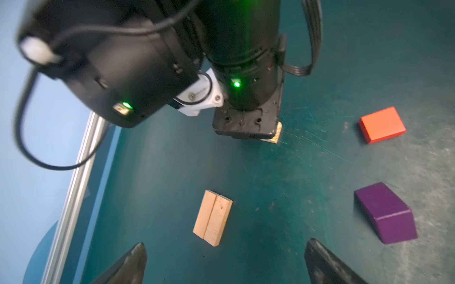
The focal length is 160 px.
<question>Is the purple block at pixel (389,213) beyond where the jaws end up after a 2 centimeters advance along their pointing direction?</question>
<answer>Yes</answer>
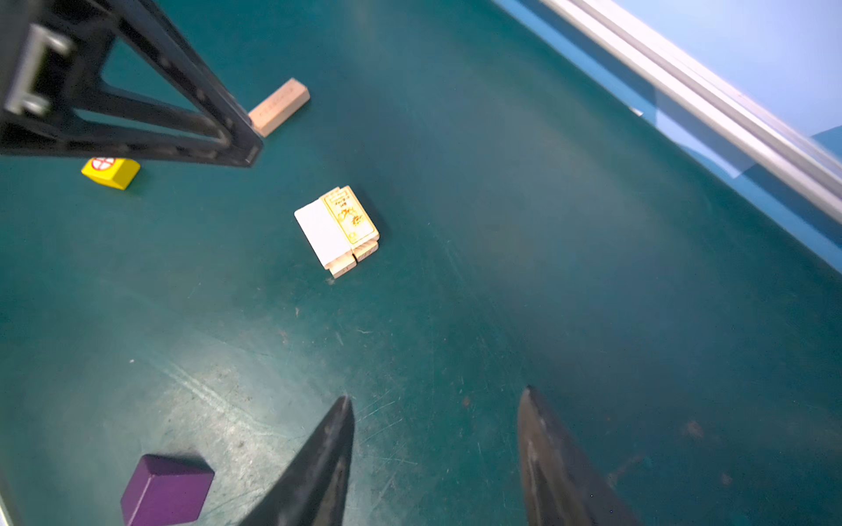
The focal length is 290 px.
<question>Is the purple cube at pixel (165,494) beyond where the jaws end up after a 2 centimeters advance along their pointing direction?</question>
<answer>Yes</answer>
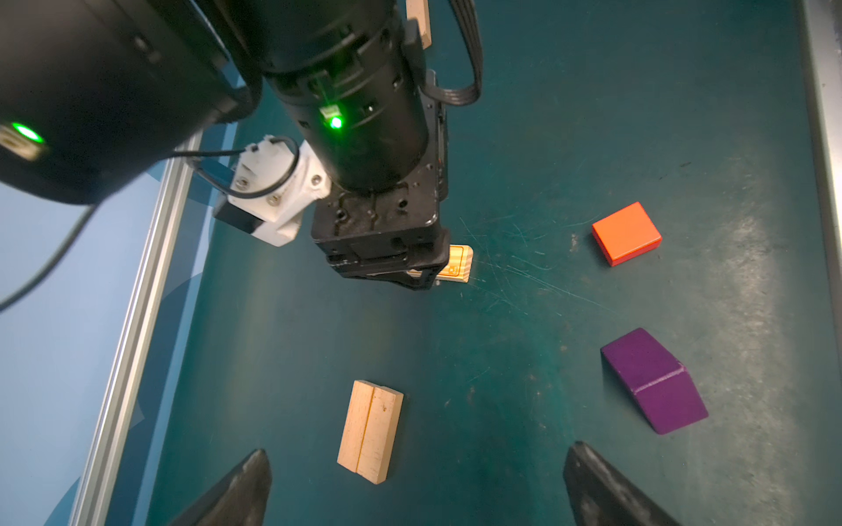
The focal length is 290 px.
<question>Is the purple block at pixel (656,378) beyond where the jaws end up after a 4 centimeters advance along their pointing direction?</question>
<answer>Yes</answer>
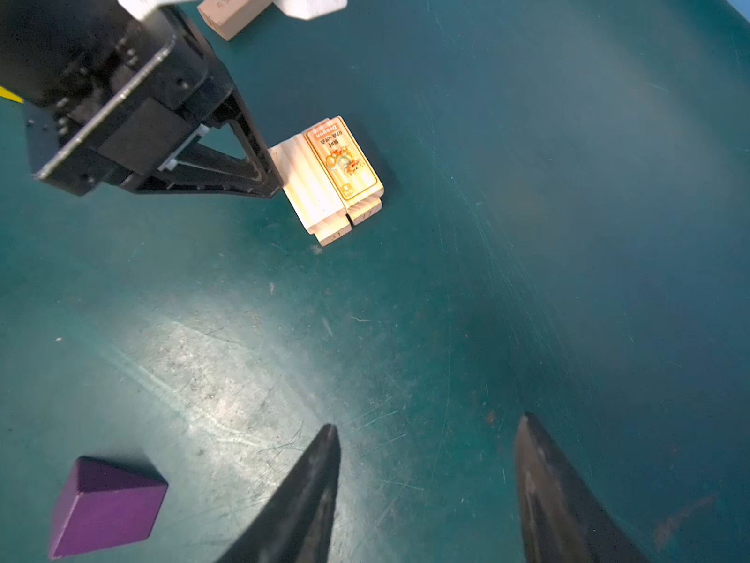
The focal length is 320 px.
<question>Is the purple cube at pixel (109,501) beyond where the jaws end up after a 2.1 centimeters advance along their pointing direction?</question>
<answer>Yes</answer>
